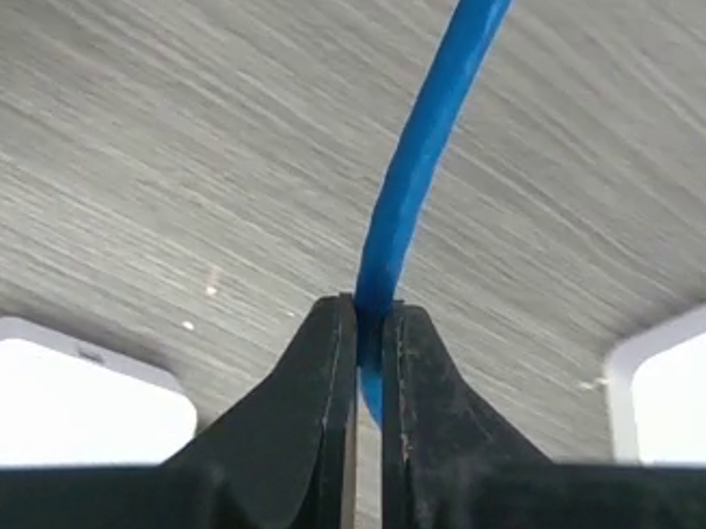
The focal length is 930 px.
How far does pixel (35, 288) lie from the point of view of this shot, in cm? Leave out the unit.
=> 30.3
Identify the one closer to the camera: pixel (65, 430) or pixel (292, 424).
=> pixel (292, 424)
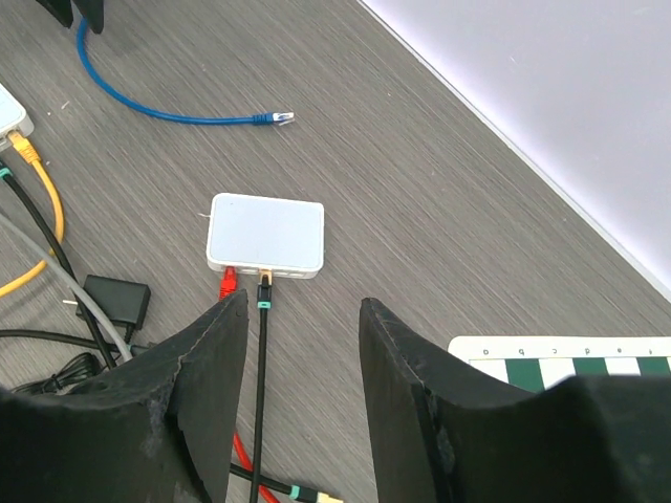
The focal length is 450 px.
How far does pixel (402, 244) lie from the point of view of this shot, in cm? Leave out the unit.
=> 46.4
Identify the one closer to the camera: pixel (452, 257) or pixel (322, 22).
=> pixel (452, 257)
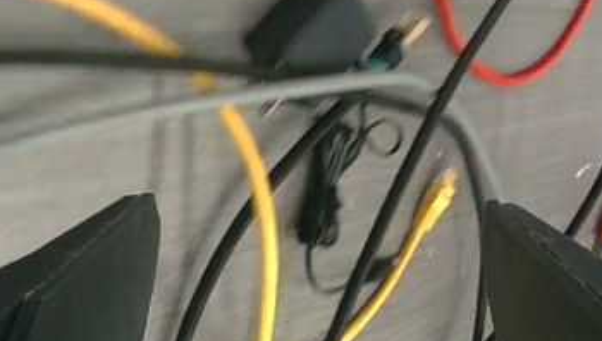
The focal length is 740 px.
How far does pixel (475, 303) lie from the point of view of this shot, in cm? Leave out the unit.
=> 52.2
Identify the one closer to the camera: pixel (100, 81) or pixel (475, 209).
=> pixel (100, 81)
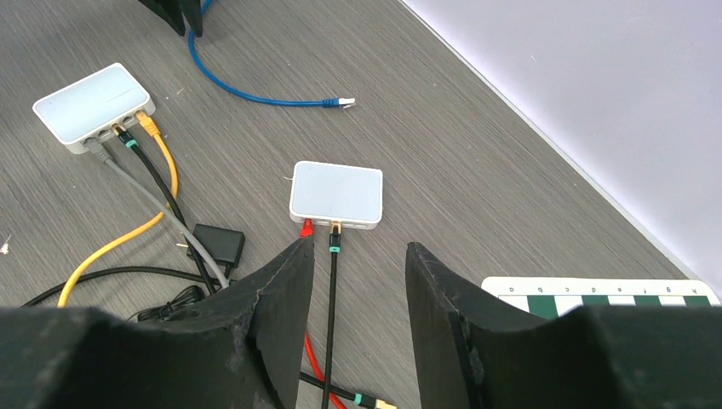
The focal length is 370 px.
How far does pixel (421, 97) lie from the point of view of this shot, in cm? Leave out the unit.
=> 52.5
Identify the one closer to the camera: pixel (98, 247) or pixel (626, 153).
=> pixel (98, 247)
